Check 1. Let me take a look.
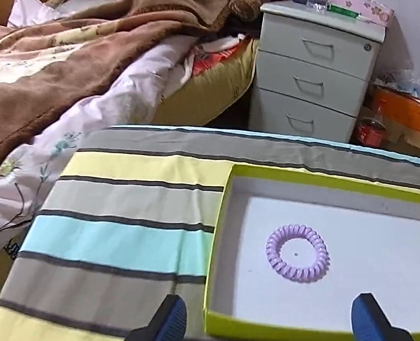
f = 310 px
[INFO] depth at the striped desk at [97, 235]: 0.256 metres
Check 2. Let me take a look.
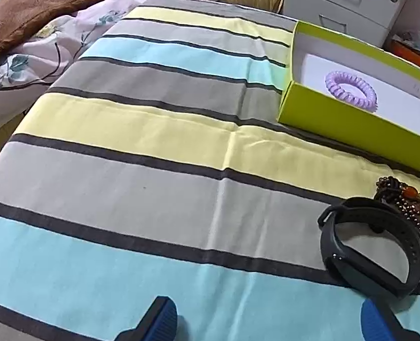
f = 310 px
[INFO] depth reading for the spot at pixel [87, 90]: 0.217 metres
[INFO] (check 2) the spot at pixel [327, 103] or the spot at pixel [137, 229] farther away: the spot at pixel [327, 103]
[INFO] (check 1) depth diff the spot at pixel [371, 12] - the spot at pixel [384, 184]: 0.642 metres
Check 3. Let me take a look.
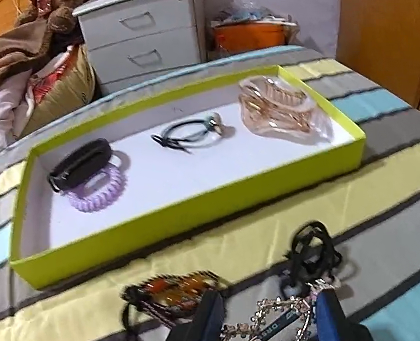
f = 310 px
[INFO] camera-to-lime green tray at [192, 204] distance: 0.192 metres
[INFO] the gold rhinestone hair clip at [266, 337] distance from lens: 0.103 metres
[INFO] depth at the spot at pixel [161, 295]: 0.168 metres
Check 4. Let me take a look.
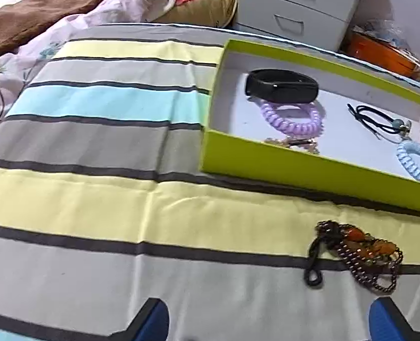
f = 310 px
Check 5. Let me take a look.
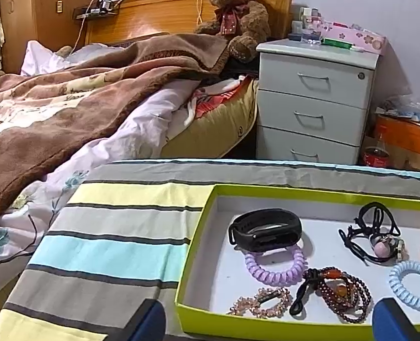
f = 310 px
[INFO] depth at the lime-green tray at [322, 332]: 0.169 metres
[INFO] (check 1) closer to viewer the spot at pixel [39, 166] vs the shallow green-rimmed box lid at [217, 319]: the shallow green-rimmed box lid at [217, 319]
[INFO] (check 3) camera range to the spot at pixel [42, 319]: 0.174 metres
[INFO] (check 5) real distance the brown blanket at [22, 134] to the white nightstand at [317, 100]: 0.887 metres
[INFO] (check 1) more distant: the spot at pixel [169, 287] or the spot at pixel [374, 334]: the spot at pixel [169, 287]
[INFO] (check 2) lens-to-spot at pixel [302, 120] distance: 0.205 metres
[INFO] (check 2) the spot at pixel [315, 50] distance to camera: 0.303 metres
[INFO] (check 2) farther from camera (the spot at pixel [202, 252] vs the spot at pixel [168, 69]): the spot at pixel [168, 69]
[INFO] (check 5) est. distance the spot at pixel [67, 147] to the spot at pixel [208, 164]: 0.375 metres
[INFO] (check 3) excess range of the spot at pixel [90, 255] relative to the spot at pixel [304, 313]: 0.078 metres
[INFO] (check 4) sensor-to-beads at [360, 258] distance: 0.158 metres
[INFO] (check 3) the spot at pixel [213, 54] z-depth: 1.163 metres
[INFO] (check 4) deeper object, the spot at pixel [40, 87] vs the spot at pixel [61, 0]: the spot at pixel [61, 0]
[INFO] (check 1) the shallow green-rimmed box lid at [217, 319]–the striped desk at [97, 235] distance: 0.140 metres
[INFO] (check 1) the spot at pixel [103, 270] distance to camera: 0.228 metres
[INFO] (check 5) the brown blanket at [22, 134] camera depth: 0.656 metres
